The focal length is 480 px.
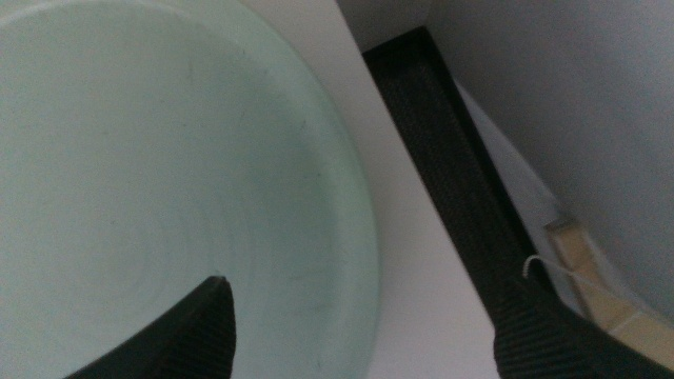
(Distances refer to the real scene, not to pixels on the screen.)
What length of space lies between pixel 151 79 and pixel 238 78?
3.1cm

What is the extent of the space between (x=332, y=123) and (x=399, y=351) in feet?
0.26

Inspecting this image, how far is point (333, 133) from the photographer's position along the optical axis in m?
0.16

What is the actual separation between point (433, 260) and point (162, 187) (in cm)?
9.6

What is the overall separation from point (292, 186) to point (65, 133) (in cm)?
8.3

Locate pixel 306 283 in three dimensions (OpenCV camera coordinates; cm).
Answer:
(-1.0, 3.3, 16.3)

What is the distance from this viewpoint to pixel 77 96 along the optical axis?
0.17m

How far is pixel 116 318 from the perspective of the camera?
0.17m

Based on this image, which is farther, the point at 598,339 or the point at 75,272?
the point at 75,272

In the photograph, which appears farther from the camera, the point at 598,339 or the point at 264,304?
the point at 264,304

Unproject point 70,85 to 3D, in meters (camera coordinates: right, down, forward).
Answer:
(-0.094, -0.036, 0.168)

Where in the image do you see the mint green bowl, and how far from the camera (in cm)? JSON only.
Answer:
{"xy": [158, 167], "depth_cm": 16.6}

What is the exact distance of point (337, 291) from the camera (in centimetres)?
16.1

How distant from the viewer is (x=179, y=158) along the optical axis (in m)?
0.17

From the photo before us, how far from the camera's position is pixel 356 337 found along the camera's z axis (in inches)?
6.37

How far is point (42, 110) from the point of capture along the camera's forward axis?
17.0 centimetres

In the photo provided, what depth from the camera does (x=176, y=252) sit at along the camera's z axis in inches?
6.59
